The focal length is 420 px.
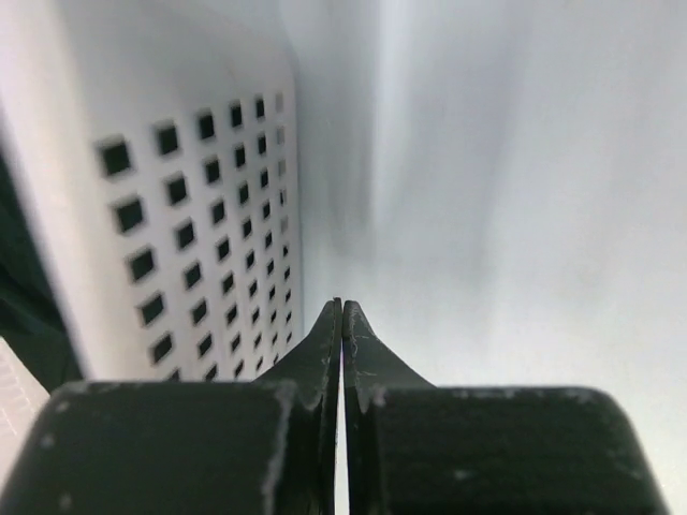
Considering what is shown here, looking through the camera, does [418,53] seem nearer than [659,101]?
No

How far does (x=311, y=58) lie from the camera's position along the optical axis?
0.463 feet

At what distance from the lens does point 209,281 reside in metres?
0.115

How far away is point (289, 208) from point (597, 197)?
100 millimetres

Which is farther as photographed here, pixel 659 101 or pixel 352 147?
pixel 352 147

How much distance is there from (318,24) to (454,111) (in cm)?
5.3

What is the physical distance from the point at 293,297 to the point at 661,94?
0.136m

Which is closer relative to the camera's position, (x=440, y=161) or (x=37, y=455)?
(x=37, y=455)

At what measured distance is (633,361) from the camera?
128mm

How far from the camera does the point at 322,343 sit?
0.102 meters

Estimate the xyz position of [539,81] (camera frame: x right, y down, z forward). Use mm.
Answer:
(51, -48, 111)

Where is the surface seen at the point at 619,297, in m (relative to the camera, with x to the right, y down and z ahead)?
(0.080, 0.011, 0.122)

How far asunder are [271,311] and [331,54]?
3.61 inches

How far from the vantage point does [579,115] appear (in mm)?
109

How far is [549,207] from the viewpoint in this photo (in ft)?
0.402

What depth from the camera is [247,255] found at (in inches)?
5.23

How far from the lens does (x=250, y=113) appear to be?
0.401 ft

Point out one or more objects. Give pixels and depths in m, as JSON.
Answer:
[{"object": "basket", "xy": [220, 193], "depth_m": 0.114}]
